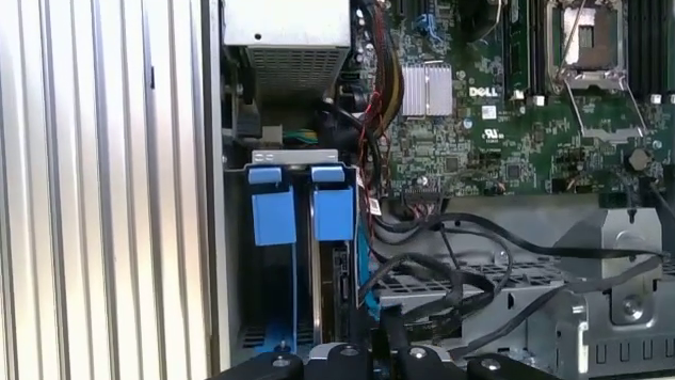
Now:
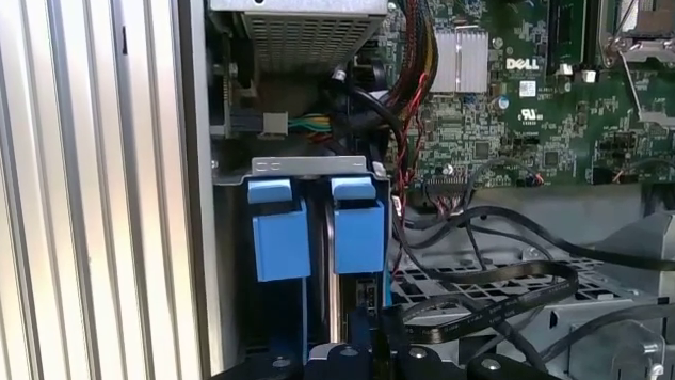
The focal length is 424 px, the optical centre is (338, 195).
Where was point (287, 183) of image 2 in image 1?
[278, 169]
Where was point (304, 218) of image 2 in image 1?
[291, 198]
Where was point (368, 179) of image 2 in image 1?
[340, 167]
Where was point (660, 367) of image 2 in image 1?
[585, 324]
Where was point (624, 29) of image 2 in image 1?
[568, 62]
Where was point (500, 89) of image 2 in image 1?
[465, 112]
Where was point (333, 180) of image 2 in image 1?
[313, 168]
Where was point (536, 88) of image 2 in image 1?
[496, 111]
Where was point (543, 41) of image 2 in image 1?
[500, 72]
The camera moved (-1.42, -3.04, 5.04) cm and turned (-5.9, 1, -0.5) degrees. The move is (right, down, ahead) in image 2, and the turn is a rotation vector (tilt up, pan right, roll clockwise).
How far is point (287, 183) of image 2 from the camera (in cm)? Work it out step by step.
Same point in image 1: (278, 169)
Lens distortion: small
Corrected for the turn = (278, 169) rotated by (5.9, -1, 0.5) degrees = (270, 124)
Disparity in y = 124 - 183 = -59 px
Pixels from centre = 124 - 195 = -71 px
Depth = (focal length × move down - pixels from centre × move ahead) / disparity = (424 × (-3.04) - (-71) × 5.04) / (-59) = (-1288.96 - (-357.84)) / (-59) = -931.12 / (-59) = 15.8 cm
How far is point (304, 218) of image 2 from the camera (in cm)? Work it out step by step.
Same point in image 1: (291, 198)
Lens distortion: small
Corrected for the turn = (291, 198) rotated by (5.9, -1, 0.5) degrees = (283, 154)
Disparity in y = 154 - 218 = -64 px
Pixels from centre = 154 - 195 = -41 px
Depth = (focal length × move down - pixels from centre × move ahead) / disparity = (424 × (-3.04) - (-41) × 5.04) / (-64) = (-1288.96 - (-206.64)) / (-64) = -1082.32 / (-64) = 16.9 cm
